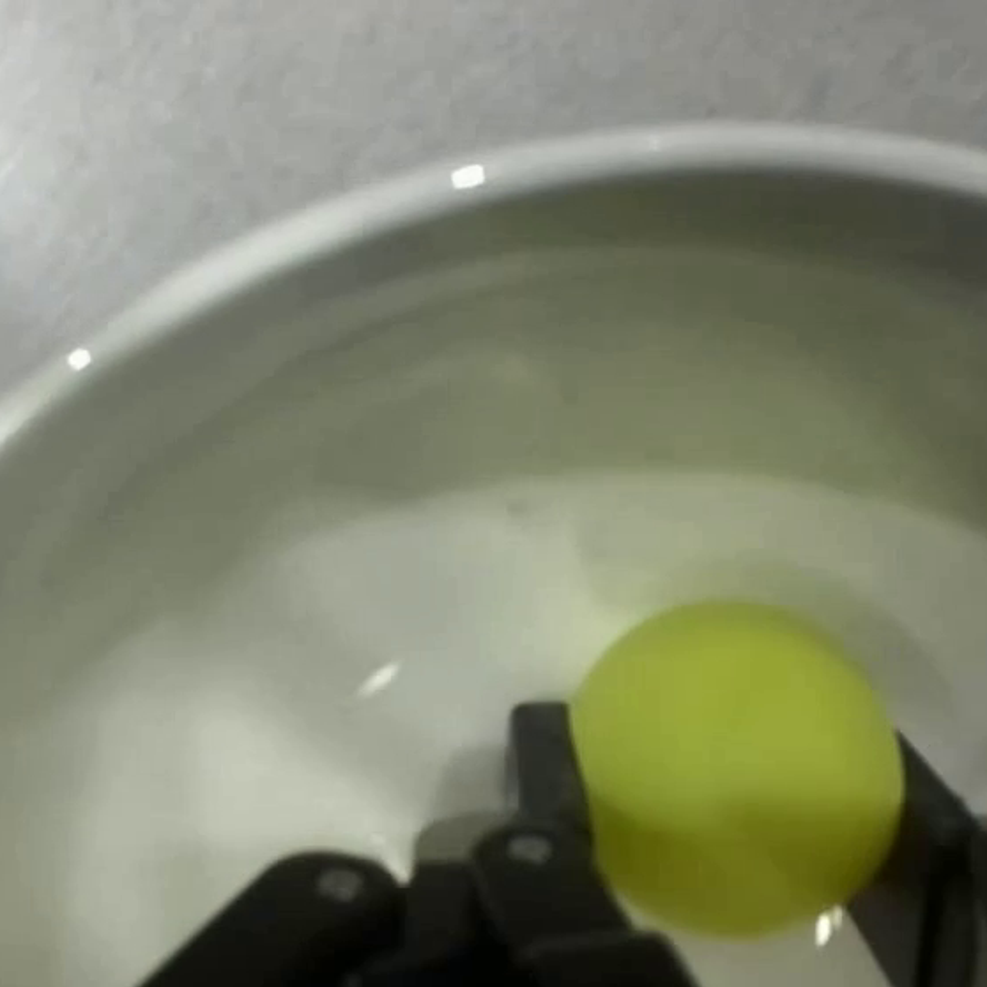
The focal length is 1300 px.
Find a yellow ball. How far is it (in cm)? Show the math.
Location: (734, 743)
Edges: (704, 602), (777, 930)
Size in the image = sqrt((777 - 704)^2 + (930 - 602)^2) = 336 px
Real size: about 4.0 cm
Depth = focal length * real size / size in the image = 1300 * 4.0 / 336 = 15.5 cm
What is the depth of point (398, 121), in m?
0.166
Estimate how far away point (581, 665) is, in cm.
17.2
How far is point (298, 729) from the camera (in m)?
0.169
